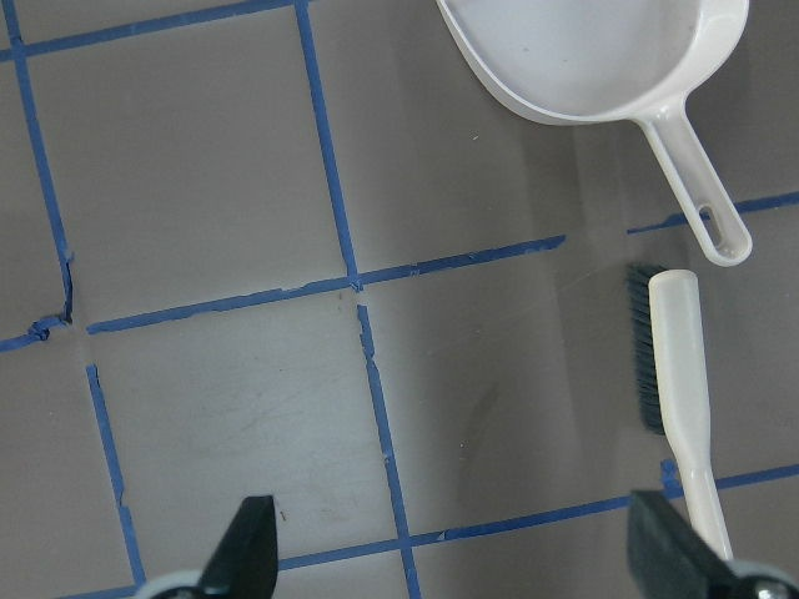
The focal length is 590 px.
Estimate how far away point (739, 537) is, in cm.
52.8
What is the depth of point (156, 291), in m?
0.493
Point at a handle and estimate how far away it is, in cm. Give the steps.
Pixel: (697, 187)
Opposite edges: (659, 108), (734, 263)
Size in the image = sqrt((734 - 659)^2 + (263 - 108)^2) = 172 px
Physical size: about 12.4 cm
Distance from the camera = focal length * physical size / size in the image = 590 * 12.4 / 172 = 42.5 cm
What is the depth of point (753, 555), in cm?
53.1
